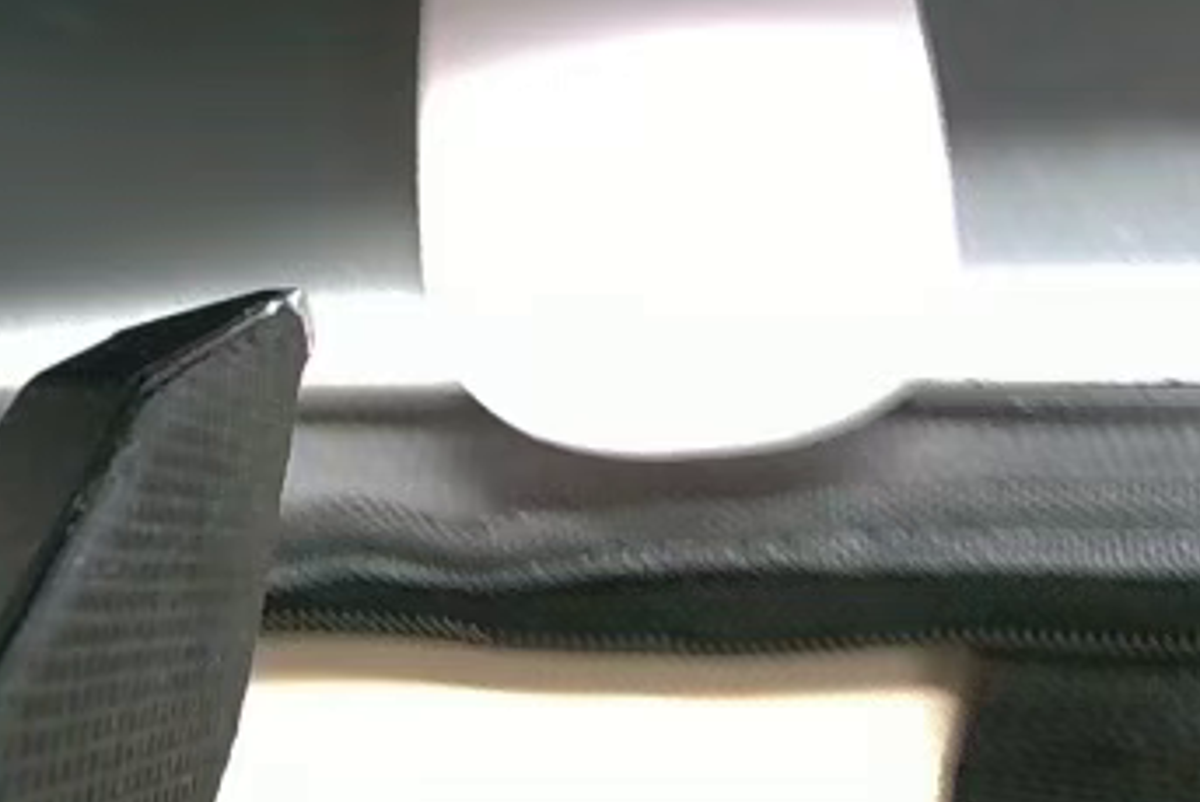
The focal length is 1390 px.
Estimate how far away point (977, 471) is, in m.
0.136
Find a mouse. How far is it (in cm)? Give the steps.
Location: (680, 96)
Edges: (416, 131), (940, 100)
Size in the image = √((940 - 416)² + (131 - 100)²) = 525 px
Physical size ≈ 5.1 cm
Distance = focal length × physical size / size in the image = 1390 × 5.1 / 525 = 13.5 cm
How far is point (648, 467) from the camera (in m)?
0.136
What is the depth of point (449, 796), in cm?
13.9
